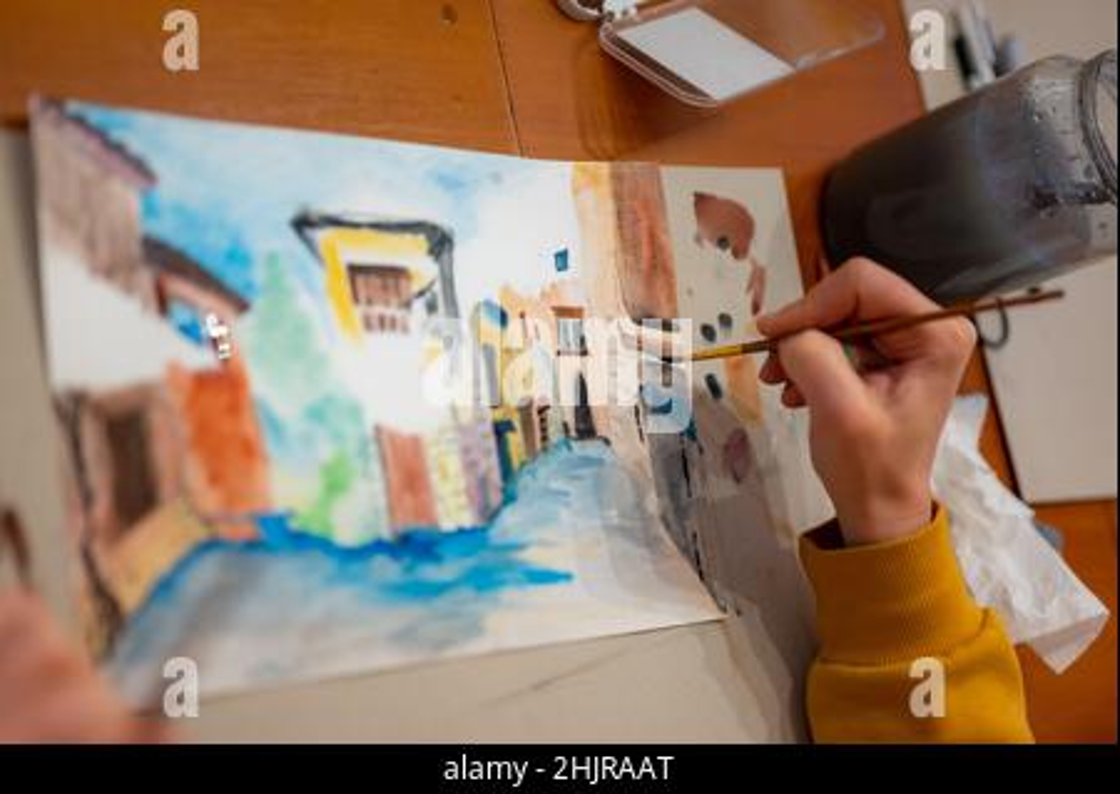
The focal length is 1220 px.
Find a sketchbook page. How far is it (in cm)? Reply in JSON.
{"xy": [327, 401], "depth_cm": 41.5}
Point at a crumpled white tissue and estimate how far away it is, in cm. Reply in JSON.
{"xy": [1009, 548], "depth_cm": 57.4}
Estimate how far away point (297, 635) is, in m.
0.402
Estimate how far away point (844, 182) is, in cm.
59.8
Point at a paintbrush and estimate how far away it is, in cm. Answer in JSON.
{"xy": [877, 324], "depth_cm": 49.6}
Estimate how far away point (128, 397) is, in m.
0.386
